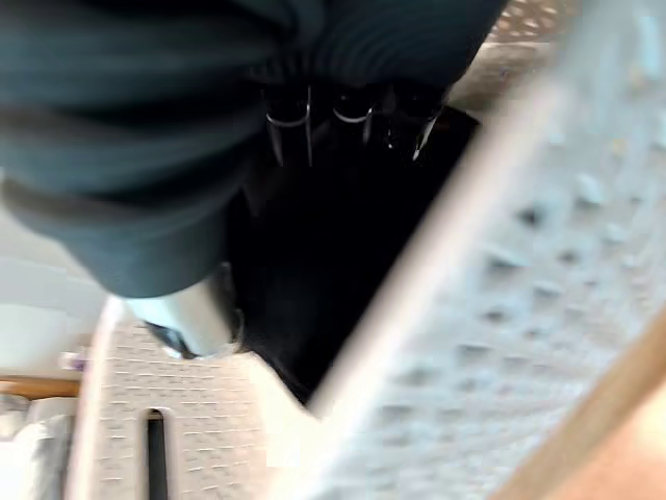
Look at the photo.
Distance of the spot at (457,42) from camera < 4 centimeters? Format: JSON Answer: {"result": false}
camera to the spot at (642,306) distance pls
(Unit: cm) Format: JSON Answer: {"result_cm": 11}
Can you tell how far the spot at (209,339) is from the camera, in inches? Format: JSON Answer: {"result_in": 4}
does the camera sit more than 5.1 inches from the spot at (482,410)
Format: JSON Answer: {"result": false}
